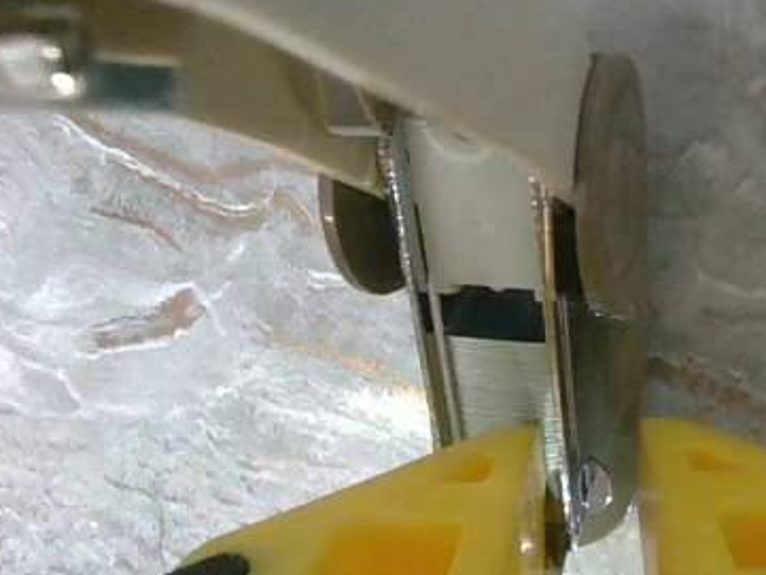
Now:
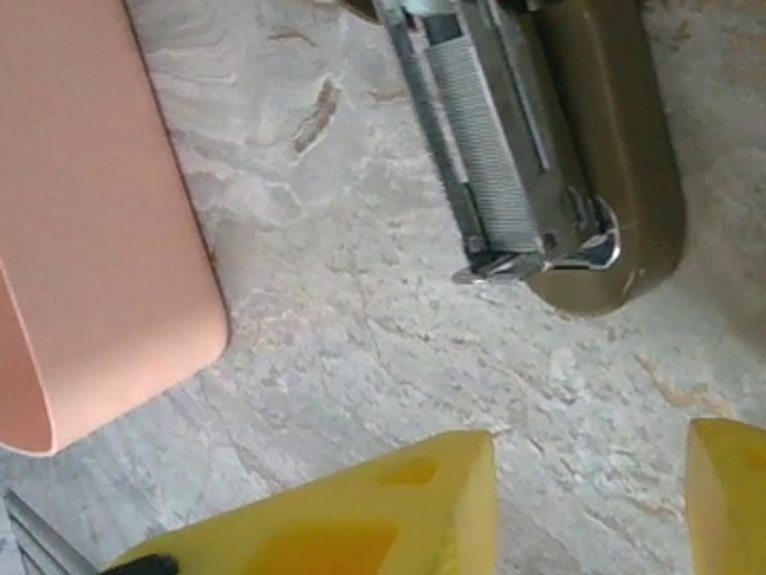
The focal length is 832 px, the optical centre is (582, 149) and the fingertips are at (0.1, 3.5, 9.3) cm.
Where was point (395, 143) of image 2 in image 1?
[282, 388]
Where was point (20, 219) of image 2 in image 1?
out of view
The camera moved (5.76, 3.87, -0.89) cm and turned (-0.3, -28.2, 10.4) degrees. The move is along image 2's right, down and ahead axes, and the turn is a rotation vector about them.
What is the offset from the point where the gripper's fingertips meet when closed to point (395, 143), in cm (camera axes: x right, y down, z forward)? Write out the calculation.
In image 1: (282, 388)
Lens distortion: small
Without the rotation = (282, 388) rotated by (0.3, 28.2, -10.4) degrees = (748, 386)
Disparity in x = 748 - 395 = 353 px
Pixels from centre = 748 - 582 = 166 px
Depth = (focal length * move right - pixels from centre * move ahead) / disparity = (832 * 5.76 - 166 * (-0.89)) / 353 = (4792.32 - (-147.74)) / 353 = 4940.06 / 353 = 14.0 cm
Right of the camera = (x - centre x) * depth / focal length = (395 - 582) * 14.0 / 832 = -3.1 cm
Down from the camera = (y - centre y) * depth / focal length = (143 - 149) * 14.0 / 832 = -0.1 cm
From the fingertips = (right, down, depth) - fingertips = (-3.1, -0.1, 14.0) - (0.1, 3.5, 9.3) = (-3.2, -3.6, 4.7) cm
Between the fingers? no
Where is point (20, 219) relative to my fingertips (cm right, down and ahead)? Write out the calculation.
In image 1: out of view, so can't triangulate
Depth ~ 18.1 cm
Right of the camera ~ -12.4 cm
Down from the camera ~ 1.5 cm
From the fingertips = (right, down, depth) - fingertips = (-12.4, 1.5, 18.1) - (0.1, 3.5, 9.3) = (-12.5, -2.0, 8.8) cm
Between the fingers? no
